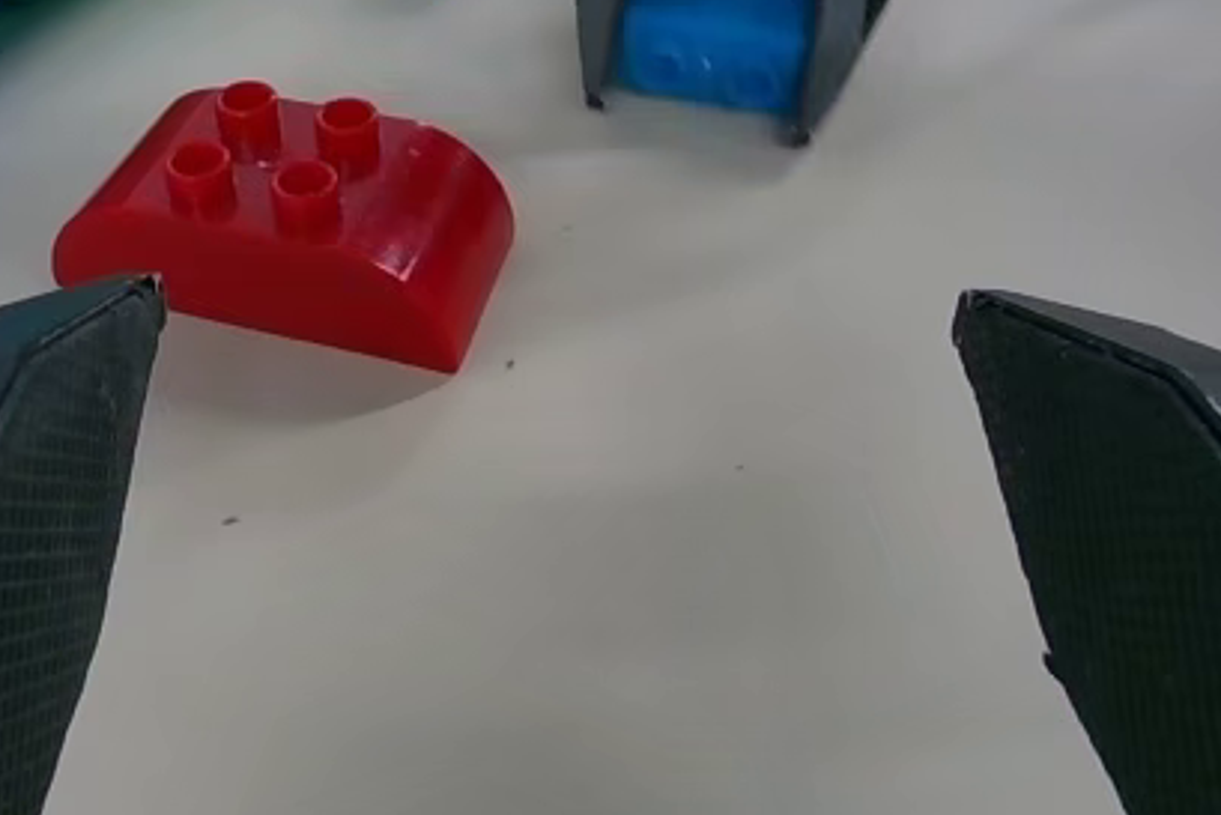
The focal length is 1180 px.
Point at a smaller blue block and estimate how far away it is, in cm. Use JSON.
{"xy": [709, 37], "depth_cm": 19.9}
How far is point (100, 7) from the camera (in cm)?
23.3
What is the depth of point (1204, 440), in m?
0.070
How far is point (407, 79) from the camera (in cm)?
21.3
